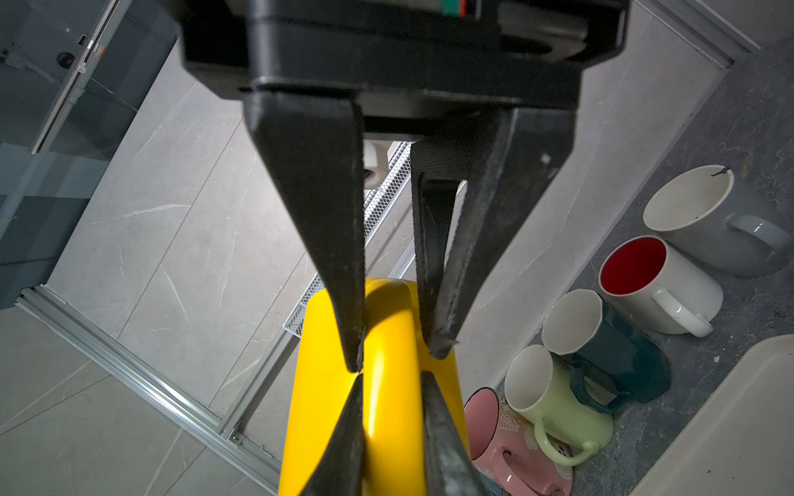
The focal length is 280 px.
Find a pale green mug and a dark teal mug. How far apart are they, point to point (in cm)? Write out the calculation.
Pale green mug: pixel (550, 395), depth ~ 31.1 cm
Dark teal mug: pixel (608, 352), depth ~ 29.1 cm
Offset across the image ~ 7.2 cm
Depth offset = 31.1 - 29.1 = 2.0 cm
Distance = sqrt(offset across the image**2 + depth offset**2) = sqrt(7.2**2 + 2.0**2) = 7.5 cm
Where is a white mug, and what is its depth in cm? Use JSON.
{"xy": [654, 284], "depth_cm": 29.9}
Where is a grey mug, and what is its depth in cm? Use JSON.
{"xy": [707, 212], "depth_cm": 26.6}
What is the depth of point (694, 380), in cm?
28.9
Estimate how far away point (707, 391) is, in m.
0.275
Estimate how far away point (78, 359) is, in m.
0.590
